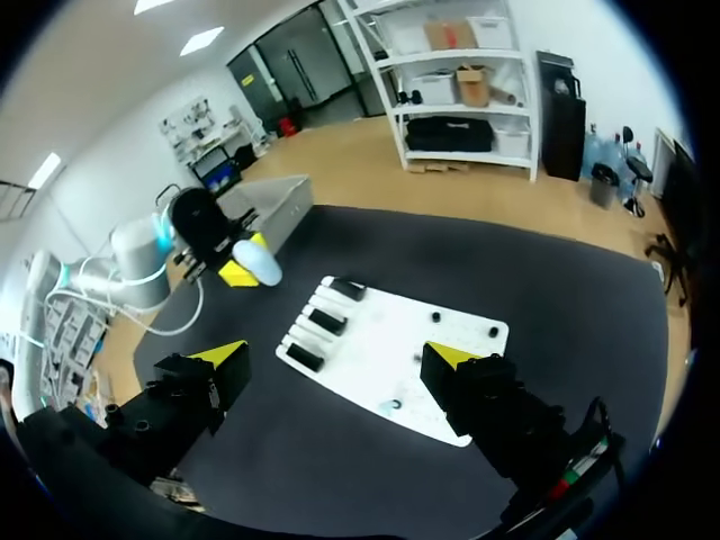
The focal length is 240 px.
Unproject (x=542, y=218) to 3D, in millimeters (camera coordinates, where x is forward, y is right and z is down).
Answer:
(1121, 1268, -283)

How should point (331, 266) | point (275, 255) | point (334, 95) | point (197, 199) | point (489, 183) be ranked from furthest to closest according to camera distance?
point (334, 95) → point (489, 183) → point (275, 255) → point (331, 266) → point (197, 199)

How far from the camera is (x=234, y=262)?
0.238m

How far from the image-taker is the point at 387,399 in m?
0.247

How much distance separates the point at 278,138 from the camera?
4508 mm

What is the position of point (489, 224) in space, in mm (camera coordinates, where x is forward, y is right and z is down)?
(361, 254, -68)

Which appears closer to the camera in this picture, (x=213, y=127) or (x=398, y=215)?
(x=398, y=215)

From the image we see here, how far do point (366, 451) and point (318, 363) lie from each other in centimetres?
13.3

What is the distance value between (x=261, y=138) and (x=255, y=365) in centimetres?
501.8

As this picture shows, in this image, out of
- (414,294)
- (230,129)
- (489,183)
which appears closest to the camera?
(414,294)

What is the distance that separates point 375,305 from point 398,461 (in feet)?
0.721

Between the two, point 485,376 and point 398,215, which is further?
point 398,215

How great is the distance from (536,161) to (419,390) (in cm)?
190.5

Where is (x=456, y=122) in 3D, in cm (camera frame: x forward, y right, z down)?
(157.0, 92.0, -117.0)

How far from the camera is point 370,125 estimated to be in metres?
3.078

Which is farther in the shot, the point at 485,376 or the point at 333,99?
the point at 333,99

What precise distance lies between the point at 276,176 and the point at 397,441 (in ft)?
10.554

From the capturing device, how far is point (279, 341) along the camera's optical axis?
36.0cm

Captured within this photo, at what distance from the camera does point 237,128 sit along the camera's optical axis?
142.16 inches

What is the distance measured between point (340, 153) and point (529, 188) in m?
2.129

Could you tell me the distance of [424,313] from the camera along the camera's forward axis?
11.95 inches

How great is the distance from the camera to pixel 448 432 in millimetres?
195

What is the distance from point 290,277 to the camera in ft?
1.472
